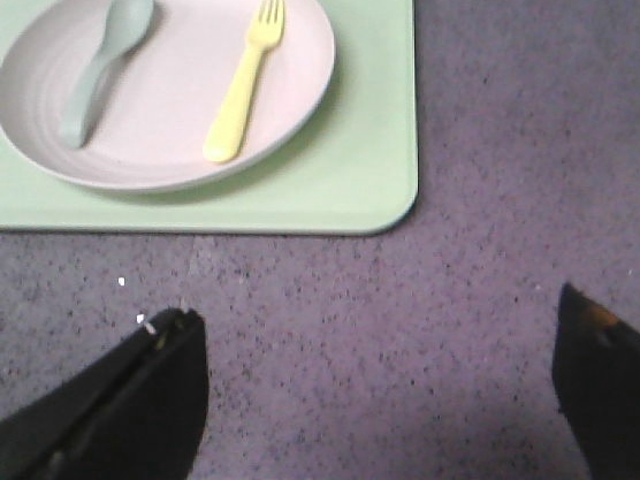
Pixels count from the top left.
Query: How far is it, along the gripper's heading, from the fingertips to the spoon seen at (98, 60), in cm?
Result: 30.6 centimeters.
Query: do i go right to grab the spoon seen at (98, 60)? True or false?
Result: False.
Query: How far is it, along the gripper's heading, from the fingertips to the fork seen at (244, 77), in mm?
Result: The fork seen at (244, 77) is 300 millimeters ahead.
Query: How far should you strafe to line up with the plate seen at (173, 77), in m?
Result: Roughly 0.142 meters left.
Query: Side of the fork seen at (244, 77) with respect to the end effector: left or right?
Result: Left, judging by the image.
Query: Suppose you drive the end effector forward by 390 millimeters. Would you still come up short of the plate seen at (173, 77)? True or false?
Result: False.
